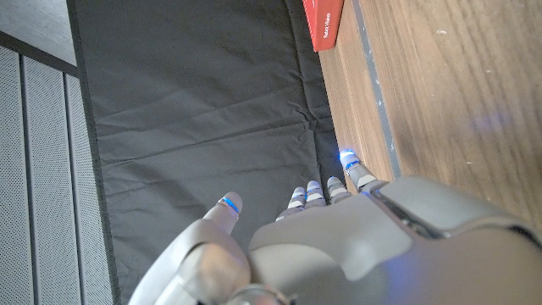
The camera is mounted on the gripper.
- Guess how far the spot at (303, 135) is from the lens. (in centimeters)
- Close to 55.0 cm.
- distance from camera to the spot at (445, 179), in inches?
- Estimated at 5.8 in.
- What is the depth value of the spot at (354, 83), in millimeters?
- Somewhere near 295 mm.
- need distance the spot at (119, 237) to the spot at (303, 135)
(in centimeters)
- They're about 72.2 cm apart.
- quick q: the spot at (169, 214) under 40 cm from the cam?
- No.
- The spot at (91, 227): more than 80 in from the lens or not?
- No.
